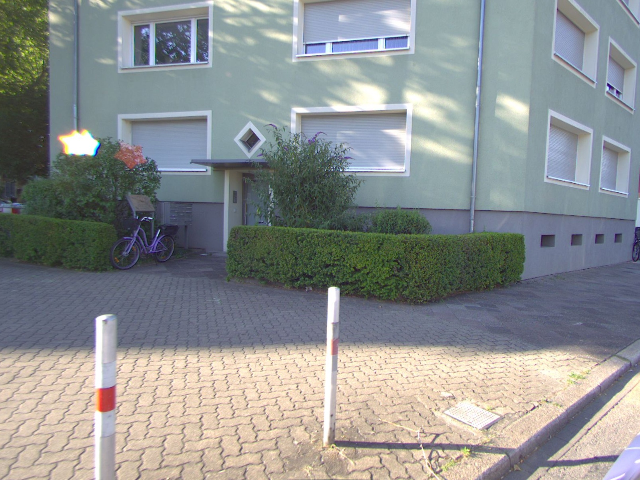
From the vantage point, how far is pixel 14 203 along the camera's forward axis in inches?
444

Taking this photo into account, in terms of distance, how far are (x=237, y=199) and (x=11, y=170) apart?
40.4 feet

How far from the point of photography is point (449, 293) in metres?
7.36

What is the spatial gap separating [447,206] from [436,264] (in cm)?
354

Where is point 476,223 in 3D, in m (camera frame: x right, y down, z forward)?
(3.74, -0.39, 9.35)

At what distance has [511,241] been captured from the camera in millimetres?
8229

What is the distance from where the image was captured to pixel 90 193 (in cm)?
860

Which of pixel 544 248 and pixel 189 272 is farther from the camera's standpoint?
pixel 544 248

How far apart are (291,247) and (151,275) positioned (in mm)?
3025

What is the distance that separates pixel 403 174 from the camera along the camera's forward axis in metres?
9.75

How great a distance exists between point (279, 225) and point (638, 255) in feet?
50.7

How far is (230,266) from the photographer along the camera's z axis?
24.2 feet

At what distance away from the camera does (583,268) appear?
37.2ft

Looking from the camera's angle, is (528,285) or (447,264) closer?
(447,264)

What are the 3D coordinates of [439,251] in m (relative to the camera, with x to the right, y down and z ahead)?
(2.04, 0.18, 6.68)

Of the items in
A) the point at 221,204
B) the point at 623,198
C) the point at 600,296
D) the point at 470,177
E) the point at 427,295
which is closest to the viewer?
the point at 427,295

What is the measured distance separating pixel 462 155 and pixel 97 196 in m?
8.47

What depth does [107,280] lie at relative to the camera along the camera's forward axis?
7.21 metres

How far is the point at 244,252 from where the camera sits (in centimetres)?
723

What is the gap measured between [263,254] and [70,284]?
3.22m

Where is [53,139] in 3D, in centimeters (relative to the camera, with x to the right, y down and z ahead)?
(-840, -307, 1282)

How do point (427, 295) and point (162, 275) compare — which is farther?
point (162, 275)

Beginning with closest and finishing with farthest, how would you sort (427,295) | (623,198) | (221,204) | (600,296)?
(427,295) → (600,296) → (221,204) → (623,198)
